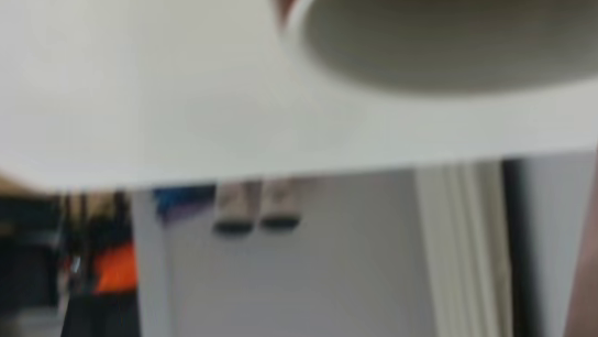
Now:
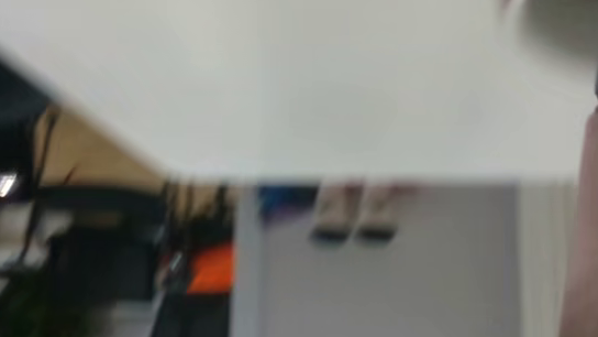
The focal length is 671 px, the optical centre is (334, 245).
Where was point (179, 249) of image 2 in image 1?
[78, 252]
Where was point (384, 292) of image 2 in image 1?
[294, 279]
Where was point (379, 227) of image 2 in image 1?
[283, 216]
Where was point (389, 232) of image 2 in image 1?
[294, 220]
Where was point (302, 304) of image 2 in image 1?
[212, 299]
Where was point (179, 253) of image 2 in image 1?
[78, 256]
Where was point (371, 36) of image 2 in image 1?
[234, 30]
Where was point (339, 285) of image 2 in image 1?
[248, 277]
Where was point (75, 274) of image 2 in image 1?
out of view
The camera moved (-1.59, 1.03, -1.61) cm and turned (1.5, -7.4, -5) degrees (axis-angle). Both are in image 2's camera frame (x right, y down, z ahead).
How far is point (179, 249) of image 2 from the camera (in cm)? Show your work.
Same point in image 1: (78, 252)
Lens distortion: small
Without the rotation = (78, 252) rotated by (-1.5, 7.4, 5) degrees = (173, 251)
Disparity in x = 173 - 179 = -6 px, too small to triangulate
Depth ~ 293.5 cm
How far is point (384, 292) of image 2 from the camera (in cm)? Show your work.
Same point in image 1: (294, 279)
Lens distortion: small
Without the rotation = (294, 279) rotated by (-1.5, 7.4, 5) degrees = (377, 297)
Disparity in x = 377 - 384 = -7 px, too small to triangulate
Depth ~ 161.9 cm
